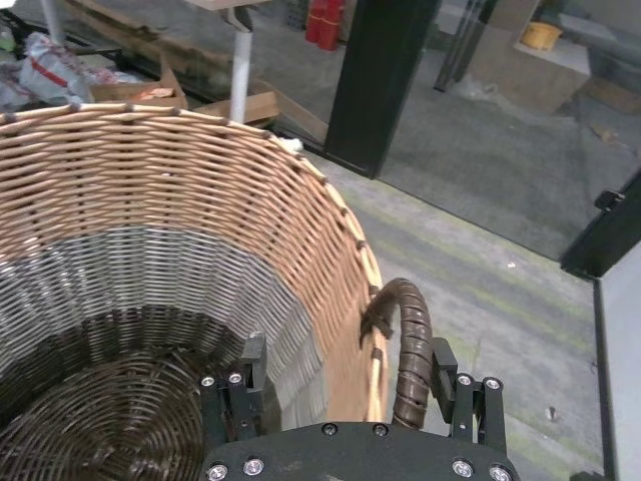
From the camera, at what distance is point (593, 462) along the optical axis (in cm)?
110.4

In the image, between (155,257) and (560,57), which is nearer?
(155,257)

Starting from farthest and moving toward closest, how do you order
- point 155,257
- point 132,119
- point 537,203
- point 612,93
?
point 537,203, point 612,93, point 155,257, point 132,119

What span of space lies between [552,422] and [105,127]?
1.370 metres

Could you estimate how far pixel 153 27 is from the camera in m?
2.243

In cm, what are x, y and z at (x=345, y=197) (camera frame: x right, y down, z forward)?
(10.9, -20.0, 176.5)

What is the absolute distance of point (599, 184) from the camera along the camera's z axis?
58.59 inches

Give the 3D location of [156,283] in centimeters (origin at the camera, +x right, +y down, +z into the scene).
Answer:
(-17.3, 4.3, 41.7)

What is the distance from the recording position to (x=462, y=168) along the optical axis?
1713mm

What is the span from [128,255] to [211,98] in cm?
194.2

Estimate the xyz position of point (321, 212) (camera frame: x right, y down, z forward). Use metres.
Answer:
(0.000, -0.025, 0.339)

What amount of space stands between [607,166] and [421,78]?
76.9cm

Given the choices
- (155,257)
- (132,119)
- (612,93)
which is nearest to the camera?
(132,119)

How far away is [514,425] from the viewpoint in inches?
44.93

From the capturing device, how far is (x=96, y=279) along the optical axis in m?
0.382

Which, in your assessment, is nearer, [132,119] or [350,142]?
[132,119]

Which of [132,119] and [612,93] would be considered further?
[612,93]

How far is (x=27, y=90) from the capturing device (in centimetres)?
170.7

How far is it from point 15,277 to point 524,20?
1.575 meters

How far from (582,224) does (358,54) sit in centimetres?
115.1

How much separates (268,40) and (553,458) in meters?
1.940

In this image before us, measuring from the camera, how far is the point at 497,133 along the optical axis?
1.568 meters

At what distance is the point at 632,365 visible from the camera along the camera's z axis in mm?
1187
